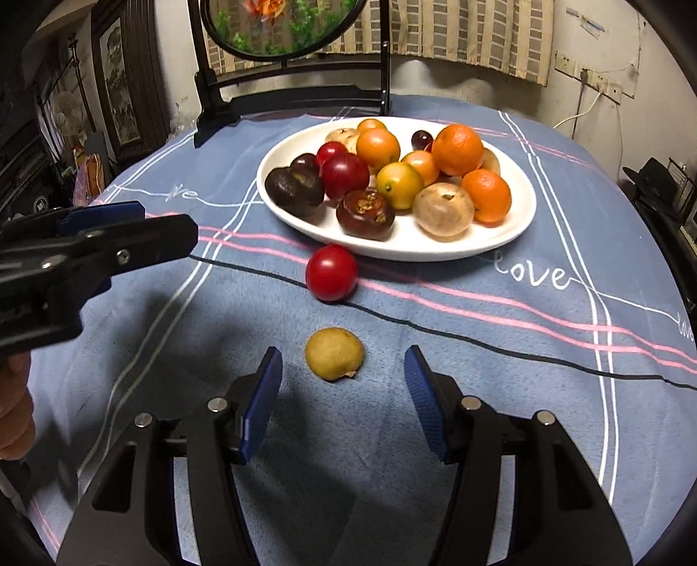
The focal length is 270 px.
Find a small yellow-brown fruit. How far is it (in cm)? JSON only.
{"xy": [334, 354], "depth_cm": 12.4}
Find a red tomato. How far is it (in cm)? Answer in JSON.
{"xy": [330, 274], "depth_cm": 14.9}
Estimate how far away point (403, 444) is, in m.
0.109
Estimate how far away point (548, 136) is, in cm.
32.3
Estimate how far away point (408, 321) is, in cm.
15.0
